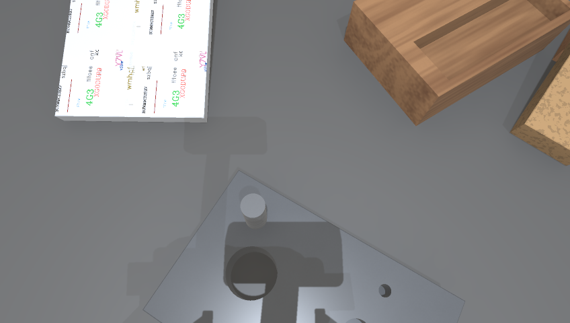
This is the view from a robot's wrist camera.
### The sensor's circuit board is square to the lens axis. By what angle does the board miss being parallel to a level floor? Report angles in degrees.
22 deg.

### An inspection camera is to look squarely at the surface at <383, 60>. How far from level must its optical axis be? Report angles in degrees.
0 deg.

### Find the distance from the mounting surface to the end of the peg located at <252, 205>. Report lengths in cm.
2.9 cm.

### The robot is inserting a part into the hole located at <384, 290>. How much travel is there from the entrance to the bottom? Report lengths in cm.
1.2 cm.

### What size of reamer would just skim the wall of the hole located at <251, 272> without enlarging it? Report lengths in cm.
2.8 cm.

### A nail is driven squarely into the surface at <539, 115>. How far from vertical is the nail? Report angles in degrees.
11 deg.

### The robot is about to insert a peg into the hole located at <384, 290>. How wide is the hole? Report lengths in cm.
0.7 cm.

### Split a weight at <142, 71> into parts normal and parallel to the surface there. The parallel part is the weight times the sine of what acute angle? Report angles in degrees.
11 deg.

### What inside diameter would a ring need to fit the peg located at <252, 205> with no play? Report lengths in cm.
1.2 cm.

